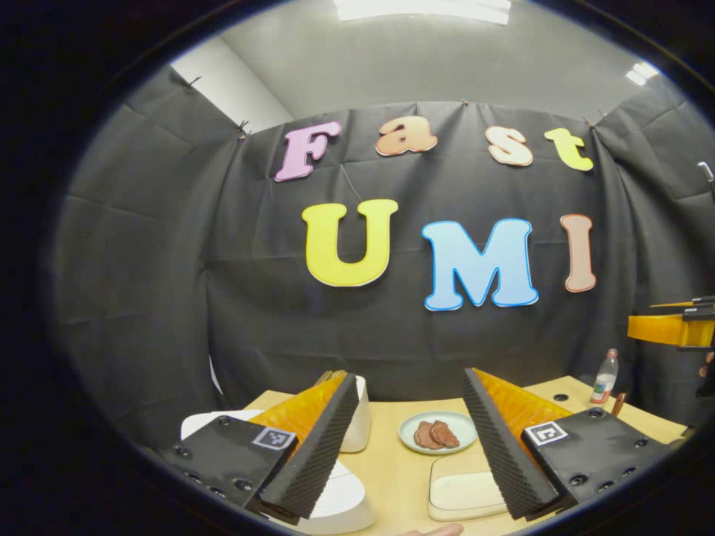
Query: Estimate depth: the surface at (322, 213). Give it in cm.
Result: 86.0
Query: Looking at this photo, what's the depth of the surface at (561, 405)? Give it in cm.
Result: 40.1
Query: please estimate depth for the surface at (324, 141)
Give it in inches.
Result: 36.5
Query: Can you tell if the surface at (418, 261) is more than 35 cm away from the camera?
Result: yes
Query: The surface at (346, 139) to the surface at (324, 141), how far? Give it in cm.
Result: 10.4
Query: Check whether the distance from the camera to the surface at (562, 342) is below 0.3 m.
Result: no
